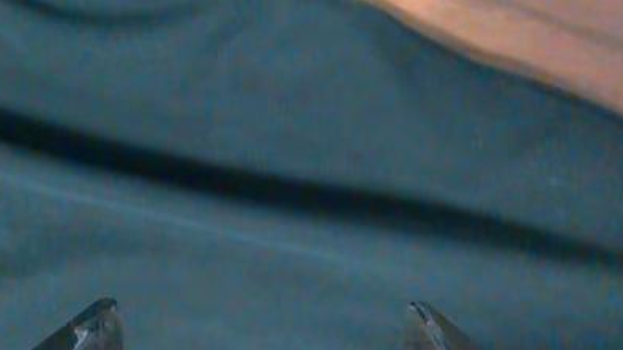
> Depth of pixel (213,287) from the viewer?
Close to 23.9 centimetres.
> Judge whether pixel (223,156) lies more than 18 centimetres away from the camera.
Yes.
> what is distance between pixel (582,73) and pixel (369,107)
Straight line: 8.9 centimetres.
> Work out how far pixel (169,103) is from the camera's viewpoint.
Roughly 23.7 centimetres.
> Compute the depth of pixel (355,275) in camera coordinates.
Its depth is about 23.4 centimetres.
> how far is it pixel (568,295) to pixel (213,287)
Best guess: 15.4 centimetres.
